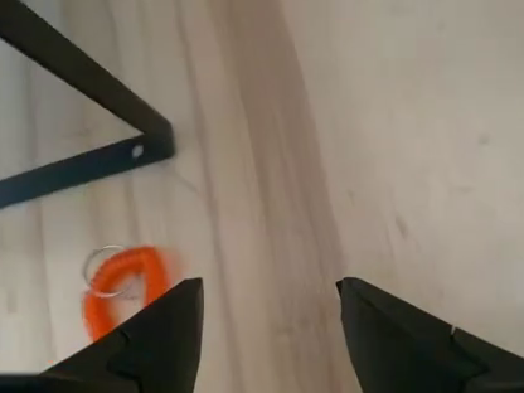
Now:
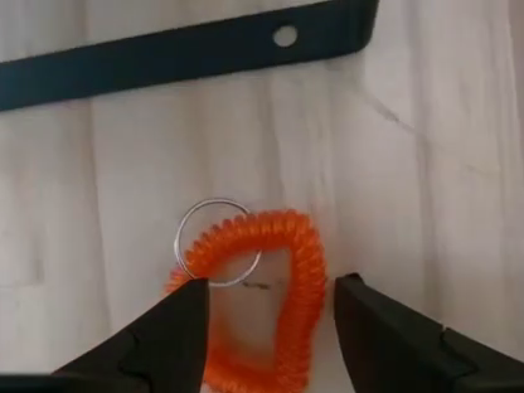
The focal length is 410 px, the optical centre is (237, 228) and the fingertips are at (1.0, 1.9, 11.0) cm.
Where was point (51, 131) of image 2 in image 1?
[21, 218]
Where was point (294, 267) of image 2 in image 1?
[148, 283]
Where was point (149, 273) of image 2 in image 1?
[73, 299]
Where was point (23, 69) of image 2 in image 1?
[8, 183]
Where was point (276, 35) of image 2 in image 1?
[133, 150]
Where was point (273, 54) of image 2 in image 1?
[133, 161]
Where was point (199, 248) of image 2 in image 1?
[99, 276]
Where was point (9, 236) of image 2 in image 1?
out of view
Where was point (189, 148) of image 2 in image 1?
[91, 219]
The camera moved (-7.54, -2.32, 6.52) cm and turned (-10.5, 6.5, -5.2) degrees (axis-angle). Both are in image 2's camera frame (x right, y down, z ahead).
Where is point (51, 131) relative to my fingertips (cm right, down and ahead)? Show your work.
Same point in image 1: (21, 218)
Lens distortion: small
With the camera's turn undone = (21, 218) rotated by (10.5, -6.5, 5.2) degrees = (-44, 114)
Shift in x = -44 - 51 = -95 px
Pixels from centre = -44 - 237 = -281 px
Depth = (focal length × move right - pixels from centre × move ahead) / shift = (410 × (-7.54) - (-281) × 6.52) / (-95) = (-3091.4 - (-1832.12)) / (-95) = -1259.28 / (-95) = 13.3 cm
Right of the camera = (x - centre x) × depth / focal length = (51 - 237) × 13.3 / 410 = -6.0 cm
Down from the camera = (y - centre y) × depth / focal length = (131 - 228) × 13.3 / 410 = -3.1 cm
Offset = (right, down, depth) - fingertips = (-6.0, -3.1, 13.3) - (1.0, 1.9, 11.0) = (-7.0, -5.0, 2.3) cm
If I closed now, would that point be between the fingertips? no
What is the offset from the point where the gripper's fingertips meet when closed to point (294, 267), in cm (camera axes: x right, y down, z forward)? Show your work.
Same point in image 1: (148, 283)
Lens distortion: small
With the camera's turn undone = (148, 283) rotated by (10.5, -6.5, 5.2) degrees = (97, 197)
Shift in x = 97 - 294 = -197 px
Pixels from centre = 97 - 237 = -140 px
Depth = (focal length × move right - pixels from centre × move ahead) / shift = (410 × (-7.54) - (-140) × 6.52) / (-197) = (-3091.4 - (-912.8)) / (-197) = -2178.6 / (-197) = 11.1 cm
Right of the camera = (x - centre x) × depth / focal length = (294 - 237) × 11.1 / 410 = 1.5 cm
Down from the camera = (y - centre y) × depth / focal length = (267 - 228) × 11.1 / 410 = 1.1 cm
Offset = (right, down, depth) - fingertips = (1.5, 1.1, 11.1) - (1.0, 1.9, 11.0) = (0.5, -0.8, 0.1) cm
If I closed now, would that point be between the fingertips? yes
